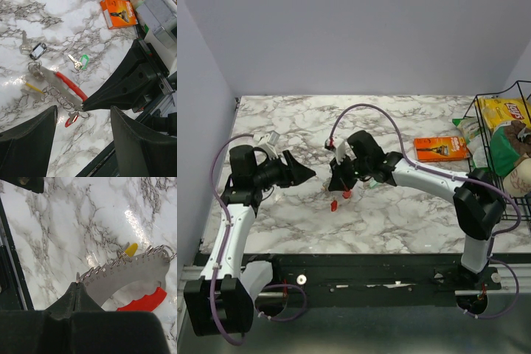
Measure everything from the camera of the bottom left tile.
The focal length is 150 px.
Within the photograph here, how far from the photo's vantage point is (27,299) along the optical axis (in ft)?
1.06

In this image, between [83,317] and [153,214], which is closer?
[83,317]

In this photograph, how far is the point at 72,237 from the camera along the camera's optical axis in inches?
11.28

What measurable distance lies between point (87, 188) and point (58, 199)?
0.07m

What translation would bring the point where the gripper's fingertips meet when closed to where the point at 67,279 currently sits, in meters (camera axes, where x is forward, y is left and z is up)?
(0.137, 0.031, -0.008)

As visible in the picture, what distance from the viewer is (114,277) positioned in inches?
6.82

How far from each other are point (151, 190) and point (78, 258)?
16.8cm

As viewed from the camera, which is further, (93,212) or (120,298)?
(93,212)

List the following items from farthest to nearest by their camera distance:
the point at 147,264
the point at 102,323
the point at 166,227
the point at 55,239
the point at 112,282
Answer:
the point at 55,239
the point at 166,227
the point at 147,264
the point at 112,282
the point at 102,323

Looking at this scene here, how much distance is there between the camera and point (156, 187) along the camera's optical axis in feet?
0.77

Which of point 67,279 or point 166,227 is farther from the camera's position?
point 67,279

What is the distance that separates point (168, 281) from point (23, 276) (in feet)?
0.97

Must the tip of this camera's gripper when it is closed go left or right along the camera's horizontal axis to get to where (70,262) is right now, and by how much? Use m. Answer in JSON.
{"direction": "left", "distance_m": 0.025}

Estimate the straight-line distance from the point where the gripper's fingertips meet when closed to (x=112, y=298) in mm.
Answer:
121

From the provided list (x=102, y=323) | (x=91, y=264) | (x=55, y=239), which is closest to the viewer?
(x=102, y=323)

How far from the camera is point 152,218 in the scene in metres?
0.23

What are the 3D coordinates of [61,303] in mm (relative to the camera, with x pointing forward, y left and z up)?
(90, 17, -24)

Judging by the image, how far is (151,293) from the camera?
229 mm

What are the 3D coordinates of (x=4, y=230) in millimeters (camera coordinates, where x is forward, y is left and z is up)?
(364, 217, 90)

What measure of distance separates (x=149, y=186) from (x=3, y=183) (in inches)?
14.23

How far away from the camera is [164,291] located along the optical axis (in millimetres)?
218

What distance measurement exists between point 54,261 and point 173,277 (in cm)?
21.5

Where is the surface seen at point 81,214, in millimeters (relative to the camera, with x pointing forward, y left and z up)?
(281, 14, 99)

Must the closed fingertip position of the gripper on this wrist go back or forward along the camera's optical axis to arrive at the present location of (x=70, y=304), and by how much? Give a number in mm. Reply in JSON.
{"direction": "back", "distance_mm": 60}

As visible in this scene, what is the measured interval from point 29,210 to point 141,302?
30.5 centimetres

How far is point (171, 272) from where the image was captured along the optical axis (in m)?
0.22

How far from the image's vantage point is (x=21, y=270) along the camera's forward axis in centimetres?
33.4
